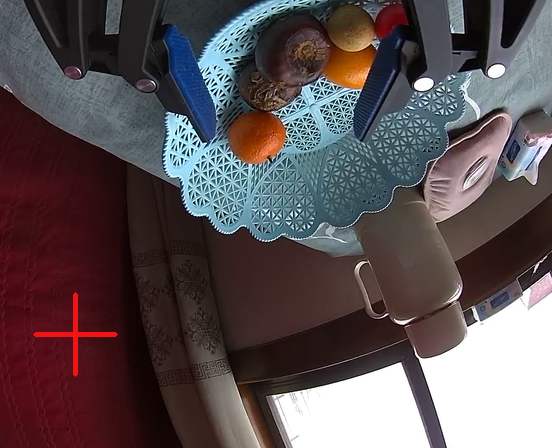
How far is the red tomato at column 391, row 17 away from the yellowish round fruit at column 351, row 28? approx 2.1 centimeters
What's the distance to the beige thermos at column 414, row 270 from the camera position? Roughly 31.1 centimeters from the viewpoint.
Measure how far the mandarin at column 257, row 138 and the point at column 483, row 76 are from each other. 24.8 centimeters or so.
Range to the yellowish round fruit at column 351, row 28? Close to 9.8 centimeters.
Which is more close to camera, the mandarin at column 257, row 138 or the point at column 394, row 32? That would be the point at column 394, row 32.
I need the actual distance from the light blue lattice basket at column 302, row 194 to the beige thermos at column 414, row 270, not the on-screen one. roughly 19.2 centimeters
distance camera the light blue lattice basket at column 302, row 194 24.6 centimeters from the camera.
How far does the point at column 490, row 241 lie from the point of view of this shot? Roughly 45.3 centimeters.
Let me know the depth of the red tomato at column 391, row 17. Around 8.8 centimeters.
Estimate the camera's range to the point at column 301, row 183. Somewhere near 24.4 centimeters.
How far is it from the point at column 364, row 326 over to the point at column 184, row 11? The distance is about 66.1 centimeters.
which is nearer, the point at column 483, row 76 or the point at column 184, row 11 The point at column 184, row 11 is the nearer one.
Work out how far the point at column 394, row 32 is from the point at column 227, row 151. Around 15.4 centimeters.
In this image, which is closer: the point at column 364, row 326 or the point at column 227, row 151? Going with the point at column 227, row 151.
